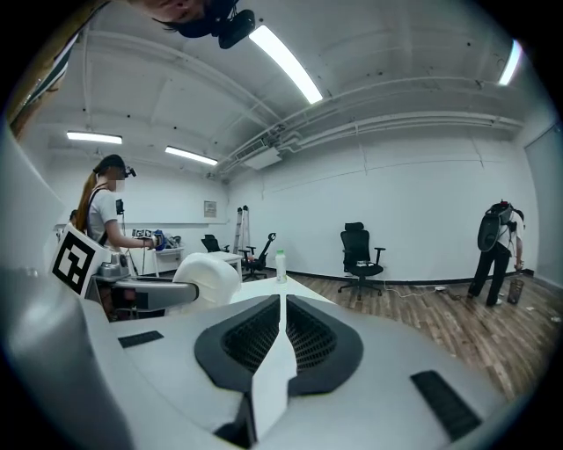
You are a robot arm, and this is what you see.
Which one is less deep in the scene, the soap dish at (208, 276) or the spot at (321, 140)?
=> The soap dish at (208, 276).
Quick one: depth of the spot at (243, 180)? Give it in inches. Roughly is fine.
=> 160 in.
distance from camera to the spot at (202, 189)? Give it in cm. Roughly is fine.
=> 379 cm.
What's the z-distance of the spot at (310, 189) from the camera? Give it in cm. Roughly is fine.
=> 279 cm.
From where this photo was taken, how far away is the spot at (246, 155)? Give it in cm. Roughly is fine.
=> 274 cm.
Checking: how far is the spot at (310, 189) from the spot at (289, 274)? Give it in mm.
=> 2014 mm.
